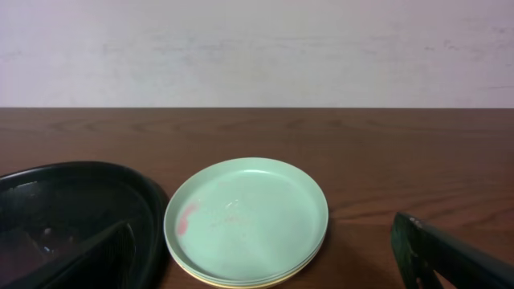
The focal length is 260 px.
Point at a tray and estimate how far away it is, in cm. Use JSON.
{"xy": [48, 209], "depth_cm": 34.8}
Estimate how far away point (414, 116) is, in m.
0.559
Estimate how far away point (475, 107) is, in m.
0.578
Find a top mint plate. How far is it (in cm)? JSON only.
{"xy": [246, 218], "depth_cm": 32.0}
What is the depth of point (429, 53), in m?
0.530
